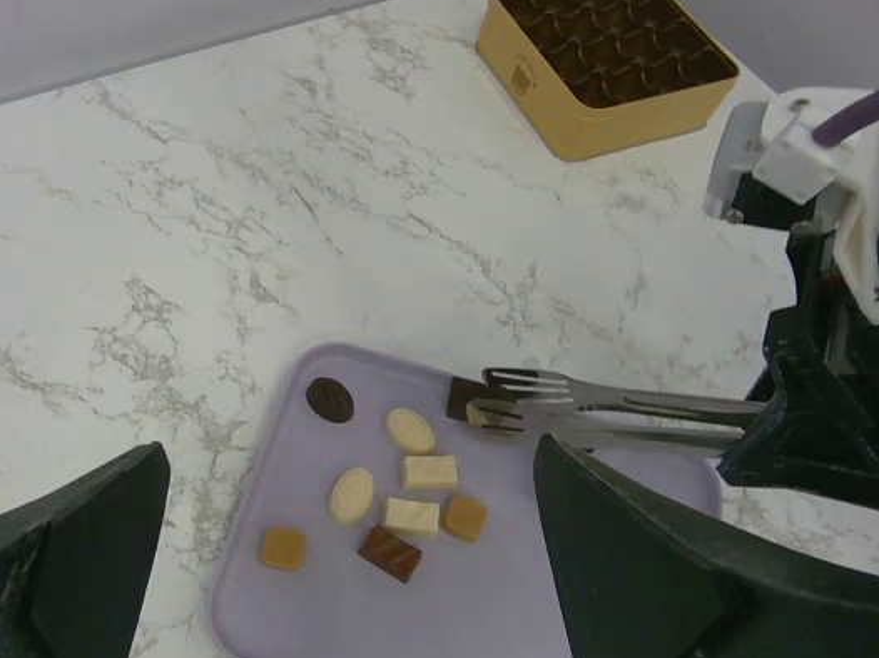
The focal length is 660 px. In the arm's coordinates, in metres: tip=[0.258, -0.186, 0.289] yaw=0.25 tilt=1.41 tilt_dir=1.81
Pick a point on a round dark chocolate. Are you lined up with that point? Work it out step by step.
Round dark chocolate: at (330, 398)
Where the gripper would land, going straight down: (313, 639)
Error right in the picture ≈ 0.006 m
Error up in the picture ≈ 0.152 m
Picture right, in the arm's axes = (cos(yaw), sin(yaw)) = (cos(0.25), sin(0.25)) = (0.969, 0.247)
Picture up, in the arm's axes = (-sin(yaw), cos(yaw)) = (-0.247, 0.969)
Move = error right × picture right + error up × picture up = 0.006 × (0.969, 0.247) + 0.152 × (-0.247, 0.969) = (-0.032, 0.149) m
Target = tip + move = (0.258, -0.186) + (-0.032, 0.149) = (0.226, -0.037) m
Length of the move = √((-0.032)² + 0.149²) = 0.152 m
Lined up (within 0.02 m)? 0.152 ≥ 0.02, so no
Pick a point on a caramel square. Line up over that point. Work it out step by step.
Caramel square: at (284, 548)
Where the gripper would land, going straight down: (313, 639)
Error right in the picture ≈ -0.019 m
Error up in the picture ≈ 0.050 m
Picture right, in the arm's axes = (cos(yaw), sin(yaw)) = (cos(0.25), sin(0.25)) = (0.969, 0.247)
Picture up, in the arm's axes = (-sin(yaw), cos(yaw)) = (-0.247, 0.969)
Move = error right × picture right + error up × picture up = -0.019 × (0.969, 0.247) + 0.050 × (-0.247, 0.969) = (-0.031, 0.044) m
Target = tip + move = (0.258, -0.186) + (-0.031, 0.044) = (0.227, -0.142) m
Length of the move = √((-0.031)² + 0.044²) = 0.054 m
Already lined up (within 0.02 m)? 0.054 ≥ 0.02, so no
